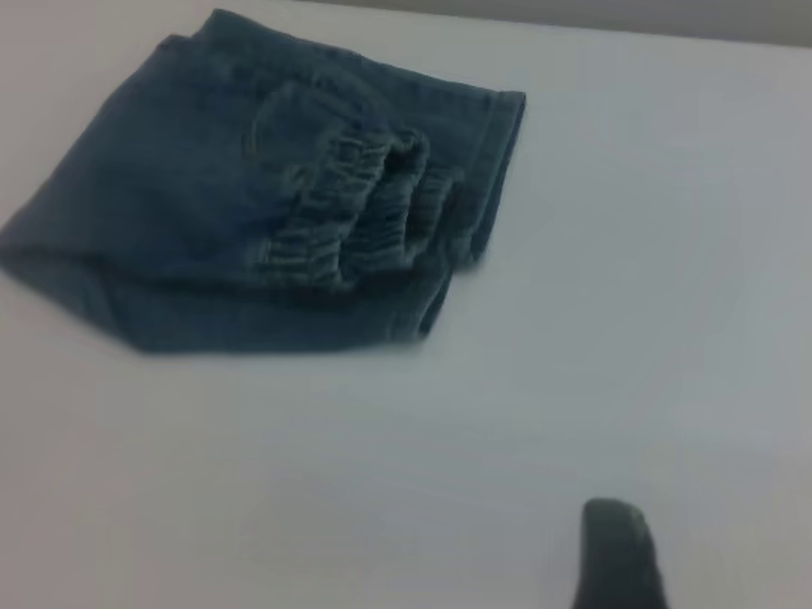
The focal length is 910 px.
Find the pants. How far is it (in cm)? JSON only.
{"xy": [198, 172], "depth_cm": 57.7}
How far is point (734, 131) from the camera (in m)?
0.674
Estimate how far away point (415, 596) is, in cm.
45.2
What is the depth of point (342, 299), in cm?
54.8
